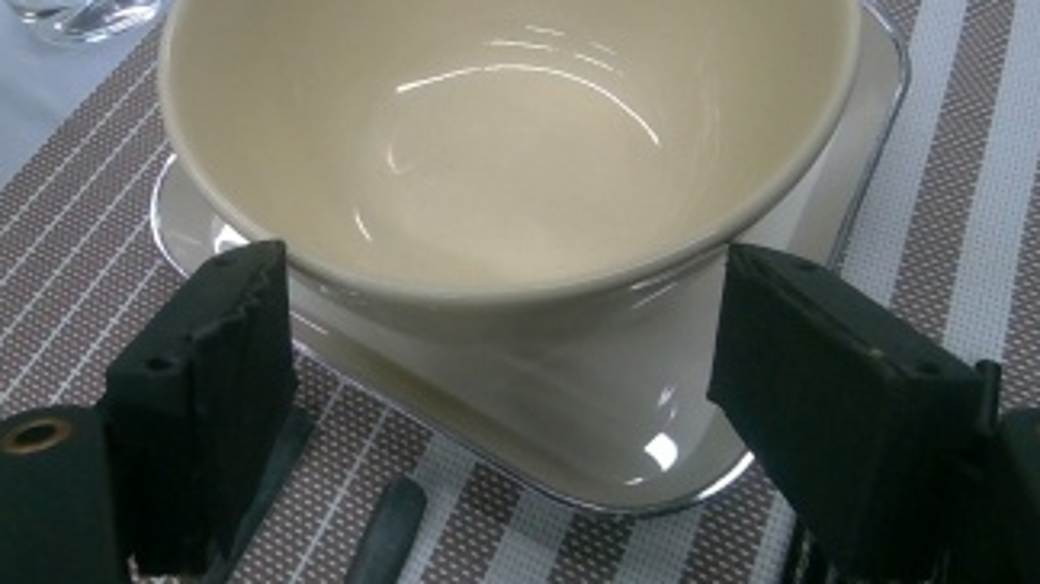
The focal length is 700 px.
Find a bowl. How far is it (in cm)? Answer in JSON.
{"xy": [508, 49], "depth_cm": 18.2}
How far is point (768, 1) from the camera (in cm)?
13.3
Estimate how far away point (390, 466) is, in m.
0.15
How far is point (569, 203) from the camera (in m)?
0.17
